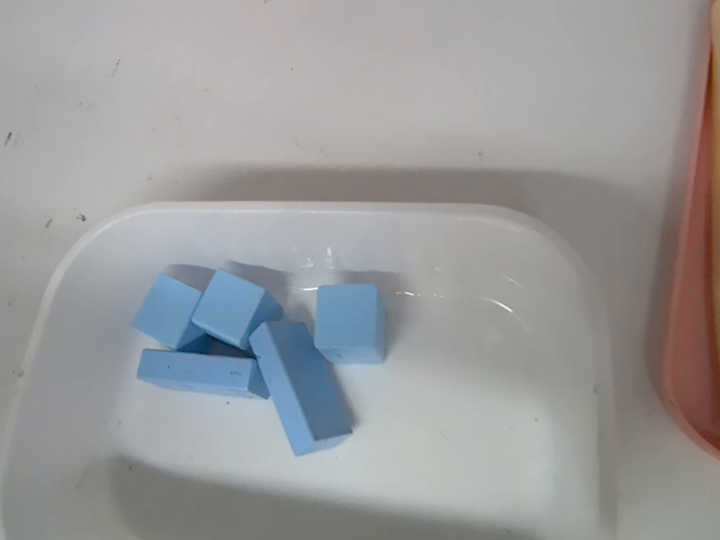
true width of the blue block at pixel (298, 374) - 3.1 cm
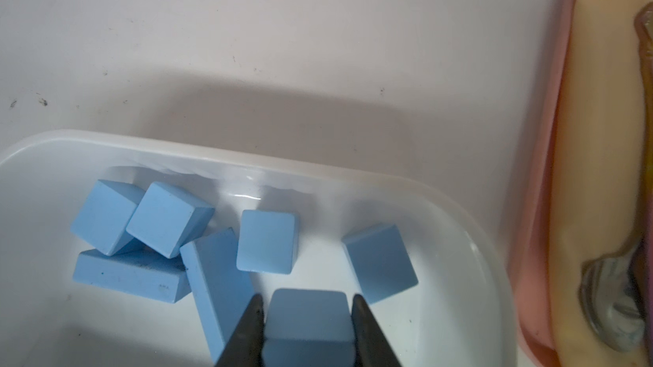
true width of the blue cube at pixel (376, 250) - 2.9 cm
